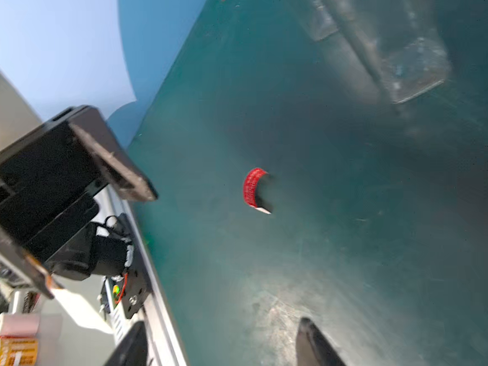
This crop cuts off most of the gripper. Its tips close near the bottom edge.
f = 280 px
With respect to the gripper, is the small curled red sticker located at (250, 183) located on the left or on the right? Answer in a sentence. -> For alignment with the small curled red sticker located at (250, 183), the direction of travel is right.
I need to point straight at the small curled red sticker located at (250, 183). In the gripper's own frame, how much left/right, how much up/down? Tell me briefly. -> It's 4.2 centimeters to the right and 8.0 centimeters down.
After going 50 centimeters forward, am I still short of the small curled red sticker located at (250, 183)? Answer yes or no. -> no
